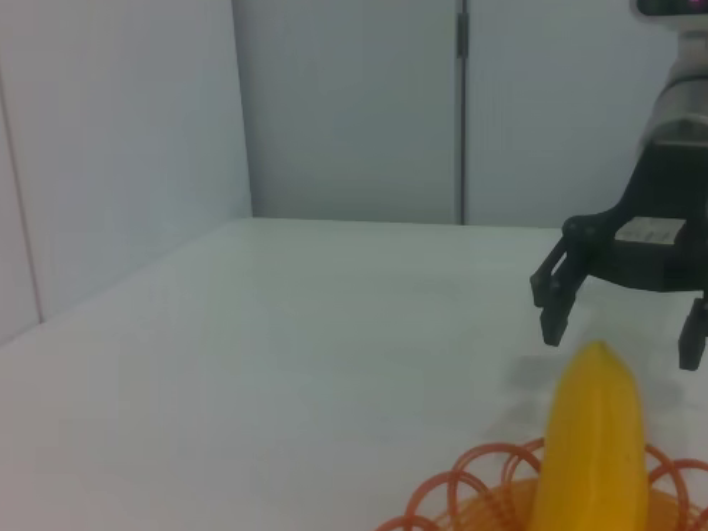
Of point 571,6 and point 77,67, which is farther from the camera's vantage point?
point 571,6

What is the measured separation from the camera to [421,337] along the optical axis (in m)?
0.622

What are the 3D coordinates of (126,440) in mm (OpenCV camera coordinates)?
(-130, 100, 495)

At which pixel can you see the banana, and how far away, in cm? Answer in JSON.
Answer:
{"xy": [583, 471], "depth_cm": 33.4}

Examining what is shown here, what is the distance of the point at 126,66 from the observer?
756 millimetres

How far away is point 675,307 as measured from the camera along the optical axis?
0.659m

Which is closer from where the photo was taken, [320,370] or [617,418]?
[617,418]

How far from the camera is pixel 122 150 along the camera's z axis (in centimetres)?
75.9

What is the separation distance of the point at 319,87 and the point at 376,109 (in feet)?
0.226

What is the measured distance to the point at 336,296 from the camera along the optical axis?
71.4 centimetres

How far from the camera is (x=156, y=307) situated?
2.329 feet

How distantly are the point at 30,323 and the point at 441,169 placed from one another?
0.466m

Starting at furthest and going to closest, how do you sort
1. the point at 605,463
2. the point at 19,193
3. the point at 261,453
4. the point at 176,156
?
the point at 176,156, the point at 19,193, the point at 261,453, the point at 605,463

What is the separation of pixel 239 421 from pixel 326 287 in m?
0.244

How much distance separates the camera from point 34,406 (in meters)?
0.543

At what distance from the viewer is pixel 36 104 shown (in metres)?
0.650

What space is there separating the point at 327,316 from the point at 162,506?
264 mm

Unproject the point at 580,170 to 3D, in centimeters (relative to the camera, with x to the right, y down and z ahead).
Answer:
(23.1, -9.8, 90.1)
